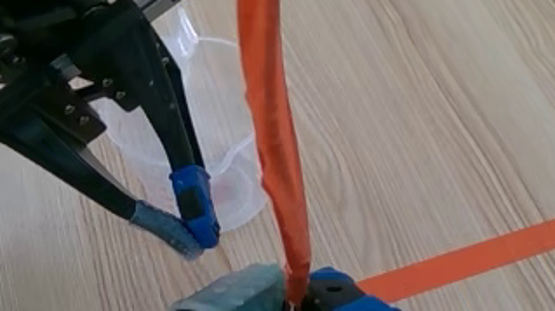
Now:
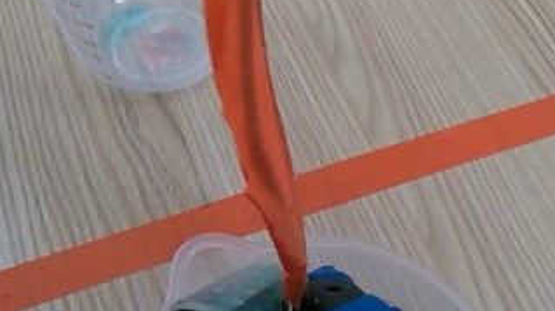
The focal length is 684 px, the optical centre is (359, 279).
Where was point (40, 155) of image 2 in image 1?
[129, 278]
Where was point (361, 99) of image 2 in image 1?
[358, 238]
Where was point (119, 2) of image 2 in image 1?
hidden
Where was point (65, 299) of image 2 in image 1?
out of view
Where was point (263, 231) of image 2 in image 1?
out of view
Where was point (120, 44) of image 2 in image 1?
hidden
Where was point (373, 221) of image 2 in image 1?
out of view
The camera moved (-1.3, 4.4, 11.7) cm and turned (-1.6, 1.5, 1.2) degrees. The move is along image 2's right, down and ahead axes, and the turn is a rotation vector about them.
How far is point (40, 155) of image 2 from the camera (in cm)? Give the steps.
Match in image 1: (129, 278)
Lens distortion: small
Corrected for the turn = (129, 278) rotated by (1.6, -1.5, -1.2) degrees = (109, 264)
Parallax in y = 264 − 155 = 109 px
Pixels from centre = 264 − 279 = -15 px
Depth = (focal length × move down − pixels from centre × move ahead) / parallax = (684 × 4.4 − (-15) × 11.7) / 109 = (3009.6 − (-175.5)) / 109 = 3185.1 / 109 = 29.2 cm
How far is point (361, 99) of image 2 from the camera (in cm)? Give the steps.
Match in image 1: (358, 238)
Lens distortion: small
Corrected for the turn = (358, 238) rotated by (1.6, -1.5, -1.2) degrees = (339, 219)
Parallax in y = 219 − 99 = 120 px
Pixels from centre = 219 − 279 = -60 px
Depth = (focal length × move down − pixels from centre × move ahead) / parallax = (684 × 4.4 − (-60) × 11.7) / 120 = (3009.6 − (-702)) / 120 = 3711.6 / 120 = 30.9 cm
